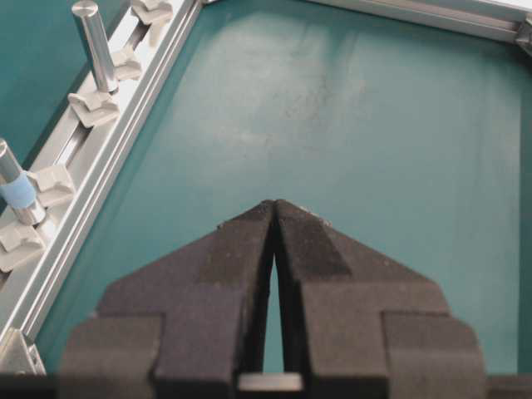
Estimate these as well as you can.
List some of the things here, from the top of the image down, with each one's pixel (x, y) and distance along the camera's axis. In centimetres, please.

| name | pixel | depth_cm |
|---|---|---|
| silver metal rod | [88, 20] | 23.4 |
| aluminum rail | [93, 158] | 25.2 |
| silver metal rod | [16, 188] | 20.8 |
| metal corner bracket | [19, 355] | 21.3 |

